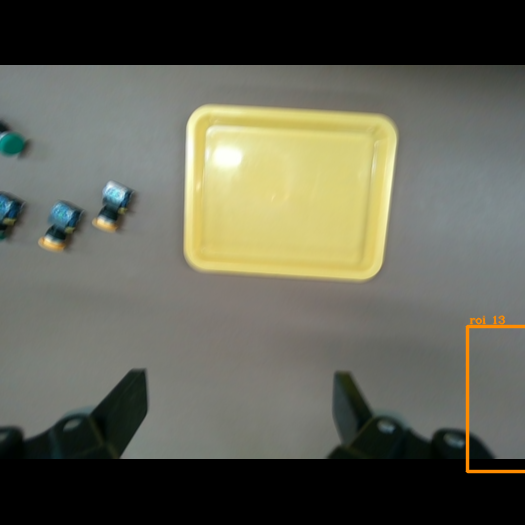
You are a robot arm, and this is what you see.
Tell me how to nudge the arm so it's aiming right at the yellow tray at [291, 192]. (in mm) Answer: Go 59 mm right and 136 mm up.
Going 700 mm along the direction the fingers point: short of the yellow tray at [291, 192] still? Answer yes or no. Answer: no
